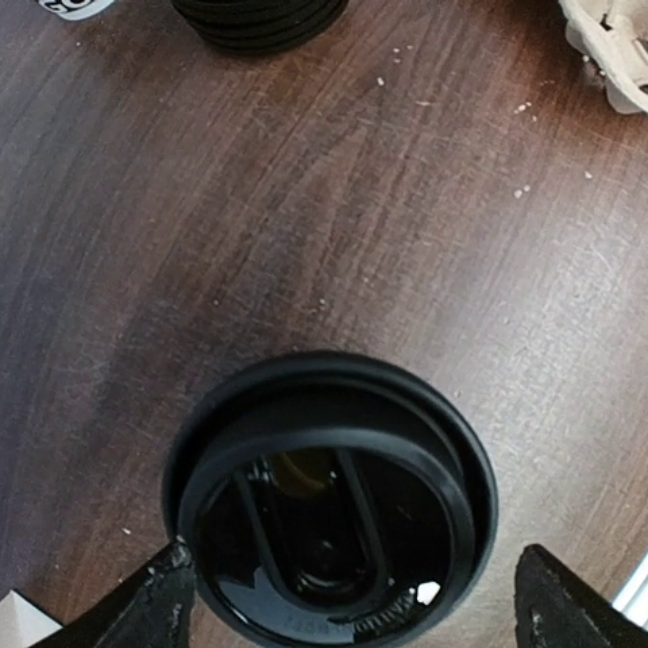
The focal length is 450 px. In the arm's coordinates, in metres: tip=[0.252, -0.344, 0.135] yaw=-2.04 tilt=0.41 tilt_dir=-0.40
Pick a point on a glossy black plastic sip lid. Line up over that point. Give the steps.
Glossy black plastic sip lid: at (331, 498)
Going straight down, the gripper lands at: (356, 564)
Gap right in the picture ≈ -0.006 m
Gap up in the picture ≈ 0.016 m
Picture right, in the arm's axes = (cos(yaw), sin(yaw)) = (cos(-2.04), sin(-2.04)) = (-0.452, -0.892)
Picture up, in the arm's axes = (-sin(yaw), cos(yaw)) = (0.892, -0.452)
Move = gap right × picture right + gap up × picture up = -0.006 × (-0.452, -0.892) + 0.016 × (0.892, -0.452) = (0.017, -0.002) m
Target = tip + move = (0.252, -0.344) + (0.017, -0.002) = (0.269, -0.346) m
Distance to move = √(0.017² + (-0.002)²) = 0.017 m
Lined up before moving (within 0.02 m)? 0.017 < 0.02, so yes
